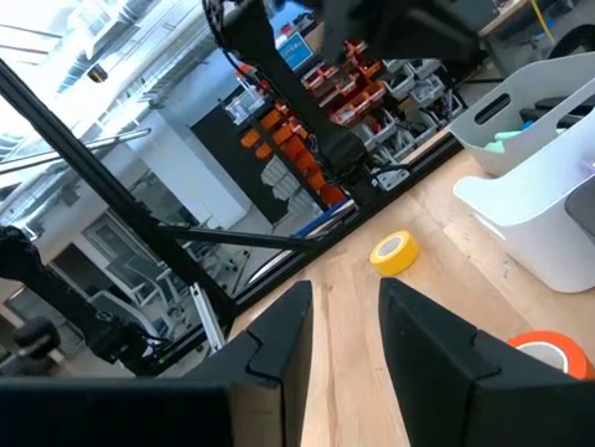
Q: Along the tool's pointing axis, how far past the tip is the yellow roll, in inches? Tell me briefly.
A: Roughly 14.2 in.
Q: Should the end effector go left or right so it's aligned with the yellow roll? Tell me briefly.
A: Looks like right.
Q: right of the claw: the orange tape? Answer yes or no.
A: yes
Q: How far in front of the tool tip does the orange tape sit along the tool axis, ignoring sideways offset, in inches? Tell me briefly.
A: 4.6 in in the pointing direction.
